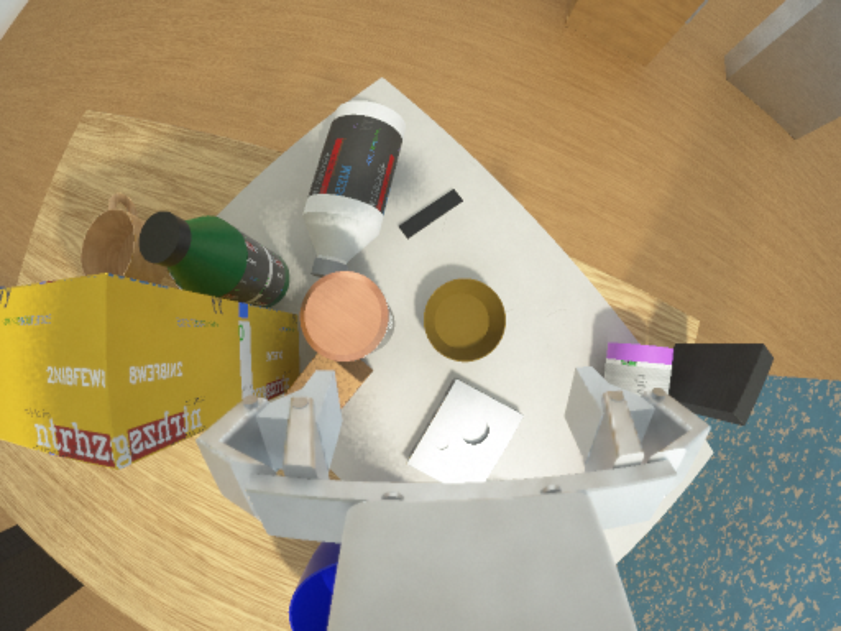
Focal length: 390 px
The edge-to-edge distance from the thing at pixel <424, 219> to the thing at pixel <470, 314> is 6.0 cm.
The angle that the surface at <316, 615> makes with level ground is 87°.
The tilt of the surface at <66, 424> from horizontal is 0°.
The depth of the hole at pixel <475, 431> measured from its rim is 0.9 cm.
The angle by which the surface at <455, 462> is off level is 0°.
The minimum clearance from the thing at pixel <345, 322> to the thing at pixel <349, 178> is 1.1 cm.
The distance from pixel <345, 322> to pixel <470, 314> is 15.8 cm.
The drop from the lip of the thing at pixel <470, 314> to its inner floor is 2.1 cm.
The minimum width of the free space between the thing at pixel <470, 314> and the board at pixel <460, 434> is 2.0 cm.
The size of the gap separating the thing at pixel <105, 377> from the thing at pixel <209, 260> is 0.7 cm.
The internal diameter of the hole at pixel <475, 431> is 2.7 cm.
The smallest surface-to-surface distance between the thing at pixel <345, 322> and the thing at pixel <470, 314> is 2.5 cm.
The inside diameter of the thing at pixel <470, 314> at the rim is 7.0 cm.
